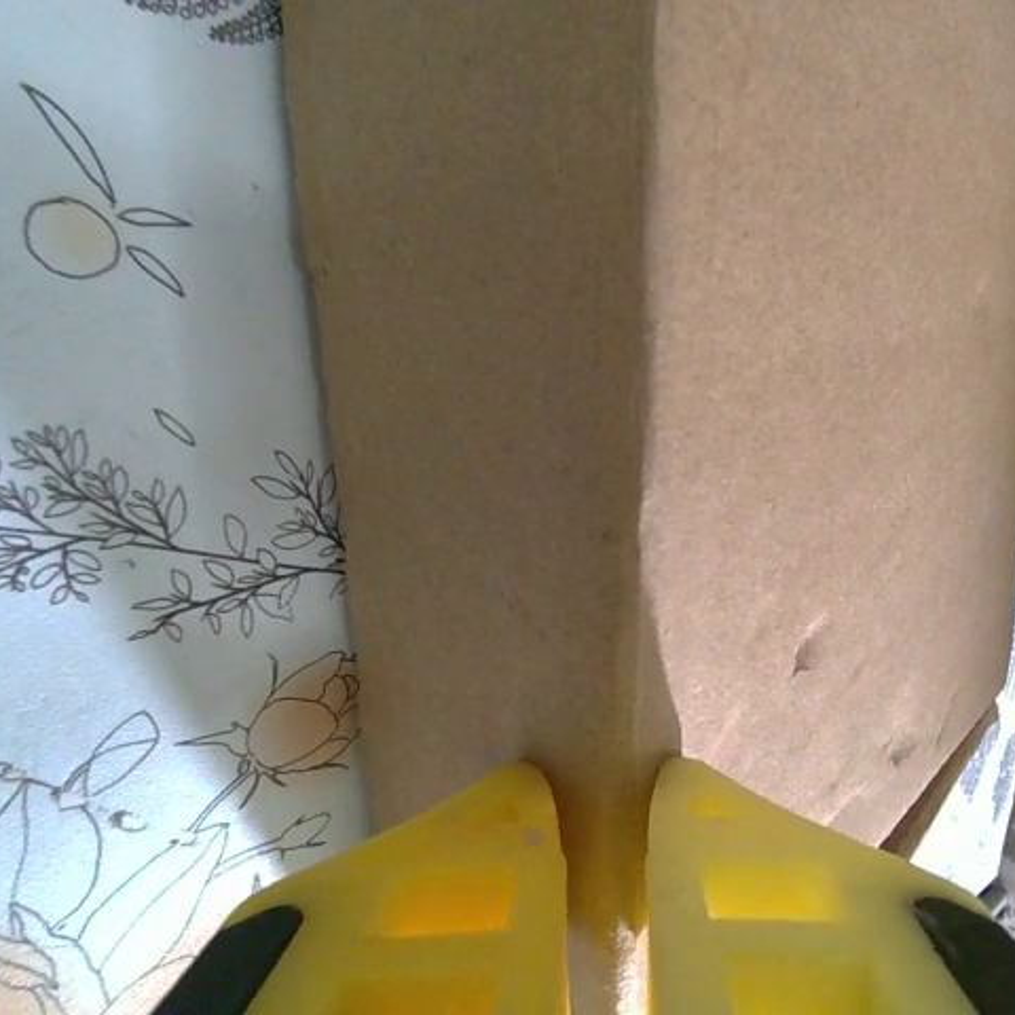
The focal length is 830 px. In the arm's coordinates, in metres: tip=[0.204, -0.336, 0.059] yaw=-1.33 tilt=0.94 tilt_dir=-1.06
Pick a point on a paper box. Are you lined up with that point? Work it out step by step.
Paper box: at (713, 381)
Going straight down, the gripper lands at: (438, 737)
Offset right in the picture ≈ 0.008 m
Offset up in the picture ≈ 0.049 m
Picture right, in the arm's axes = (cos(yaw), sin(yaw)) = (cos(-1.33), sin(-1.33)) = (0.238, -0.971)
Picture up, in the arm's axes = (-sin(yaw), cos(yaw)) = (0.971, 0.238)
Move = offset right · picture right + offset up · picture up = 0.008 · (0.238, -0.971) + 0.049 · (0.971, 0.238) = (0.049, 0.004) m
New position = tip + move = (0.204, -0.336) + (0.049, 0.004) = (0.253, -0.332) m
Distance to move = √(0.049² + 0.004²) = 0.049 m
Lined up (within 0.02 m)? 0.049 ≥ 0.02, so no
